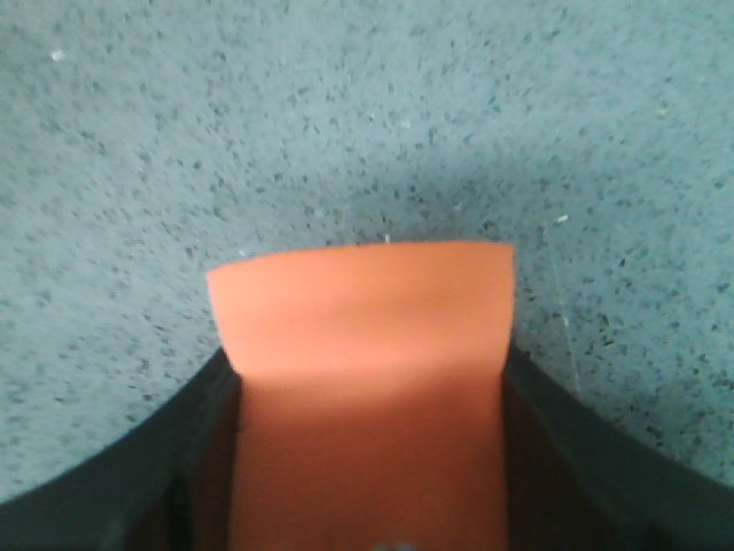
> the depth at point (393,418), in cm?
10.1 cm.
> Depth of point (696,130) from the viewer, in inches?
7.3 in.
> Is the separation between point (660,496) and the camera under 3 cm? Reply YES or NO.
NO.
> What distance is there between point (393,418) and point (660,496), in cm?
4.5 cm.
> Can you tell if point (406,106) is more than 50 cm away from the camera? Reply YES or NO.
NO.
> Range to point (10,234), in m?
0.179 m.
